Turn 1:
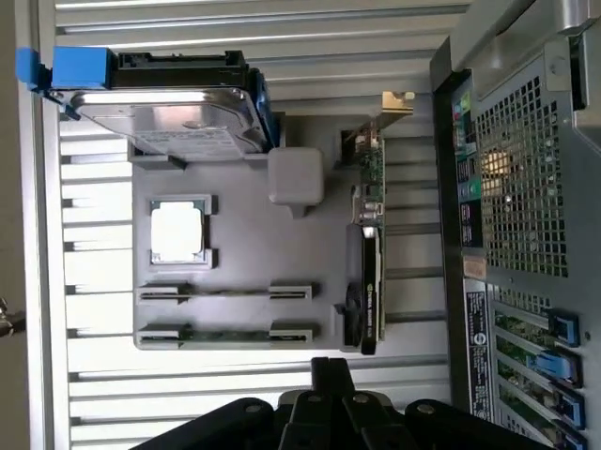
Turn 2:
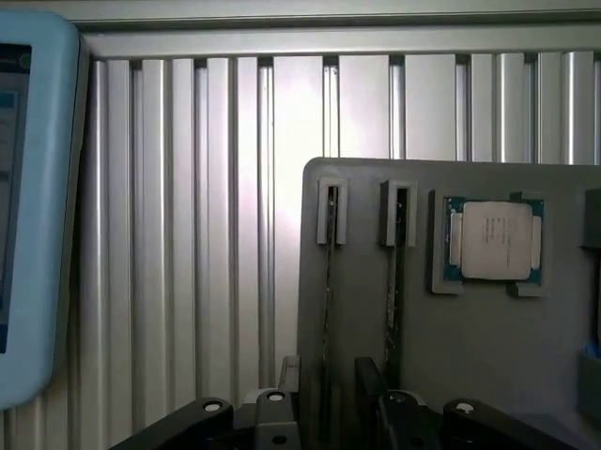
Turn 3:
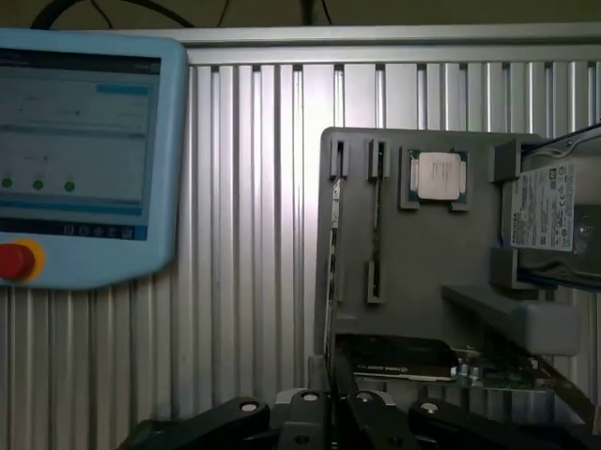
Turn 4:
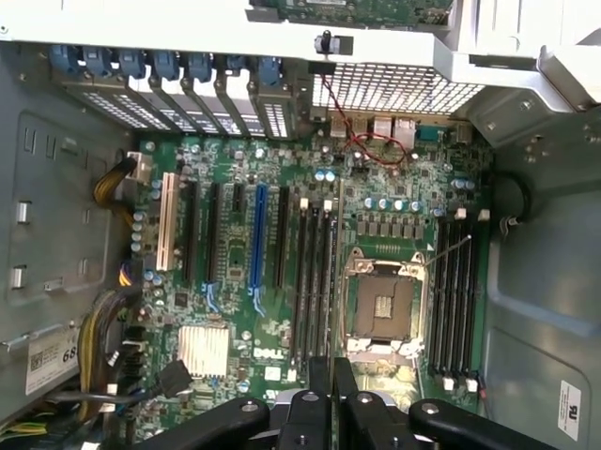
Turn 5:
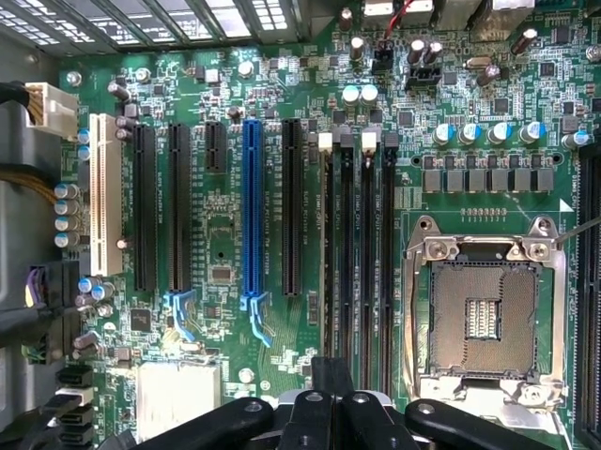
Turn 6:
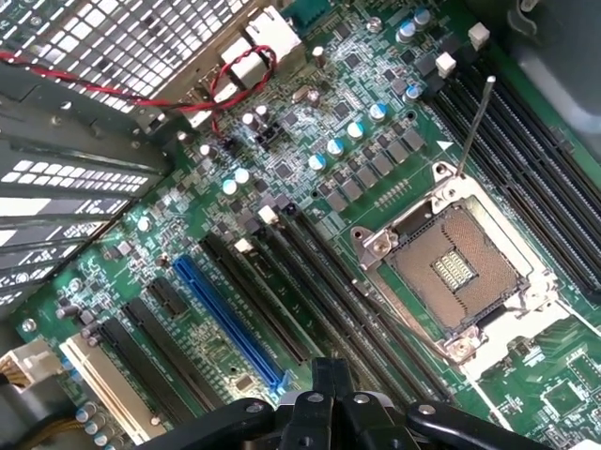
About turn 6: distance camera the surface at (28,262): 190 millimeters or so.
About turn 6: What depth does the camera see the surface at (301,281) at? Looks like 206 millimeters.
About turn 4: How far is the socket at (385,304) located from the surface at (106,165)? Just about 266 millimeters.
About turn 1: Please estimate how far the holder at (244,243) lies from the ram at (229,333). ~79 millimeters
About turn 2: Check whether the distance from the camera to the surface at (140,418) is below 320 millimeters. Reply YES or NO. YES
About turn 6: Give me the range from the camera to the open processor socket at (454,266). Depth: 201 millimeters.
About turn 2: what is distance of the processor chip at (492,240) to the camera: The depth is 199 millimeters.
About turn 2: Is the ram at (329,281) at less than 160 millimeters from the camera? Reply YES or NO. NO
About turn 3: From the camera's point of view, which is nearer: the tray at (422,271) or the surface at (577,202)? The surface at (577,202) is nearer.
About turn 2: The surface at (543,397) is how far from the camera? Estimated at 212 millimeters.
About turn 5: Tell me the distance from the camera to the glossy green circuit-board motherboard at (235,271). 201 millimeters, roughly.
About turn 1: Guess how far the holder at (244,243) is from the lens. I'd say 328 millimeters.
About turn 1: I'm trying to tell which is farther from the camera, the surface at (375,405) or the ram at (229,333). the ram at (229,333)
